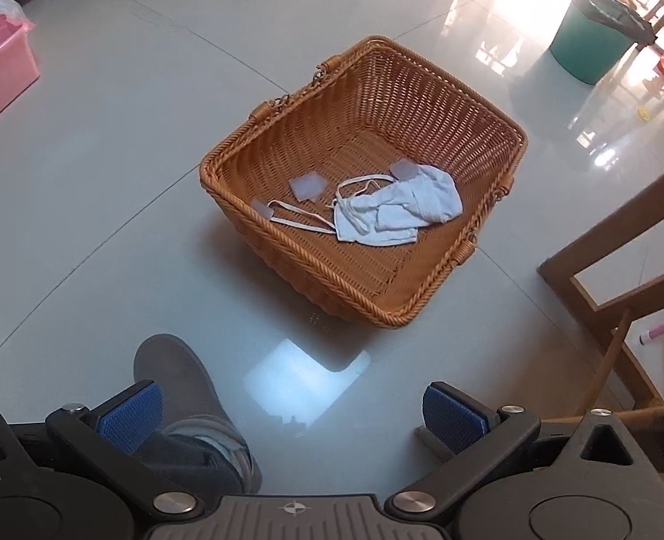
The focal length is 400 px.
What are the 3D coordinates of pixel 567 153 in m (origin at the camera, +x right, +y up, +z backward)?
(0.587, 0.292, -0.857)

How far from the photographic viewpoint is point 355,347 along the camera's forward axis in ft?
1.964

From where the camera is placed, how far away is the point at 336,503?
0.202ft

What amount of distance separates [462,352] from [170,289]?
47.0cm

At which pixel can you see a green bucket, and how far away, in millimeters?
[593,34], 825 millimeters

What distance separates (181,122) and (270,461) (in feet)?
2.010

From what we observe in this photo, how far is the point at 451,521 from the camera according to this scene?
0.198 ft

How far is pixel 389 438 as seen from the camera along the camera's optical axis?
1.830ft

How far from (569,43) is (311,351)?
1149 millimetres

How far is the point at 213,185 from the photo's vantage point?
0.444 metres

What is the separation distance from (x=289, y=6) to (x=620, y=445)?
1112mm

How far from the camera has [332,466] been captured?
53.1cm

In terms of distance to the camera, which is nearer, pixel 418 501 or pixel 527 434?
pixel 418 501

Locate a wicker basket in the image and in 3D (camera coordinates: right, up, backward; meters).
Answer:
(363,183), at (0.055, 0.149, -0.691)

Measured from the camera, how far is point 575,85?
98.8 centimetres

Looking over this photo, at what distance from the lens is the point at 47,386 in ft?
1.614

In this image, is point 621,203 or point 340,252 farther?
point 621,203

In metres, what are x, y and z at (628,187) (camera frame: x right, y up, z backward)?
(0.804, 0.228, -0.864)

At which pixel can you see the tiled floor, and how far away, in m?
(84,238), 0.589 m

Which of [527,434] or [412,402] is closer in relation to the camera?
[527,434]
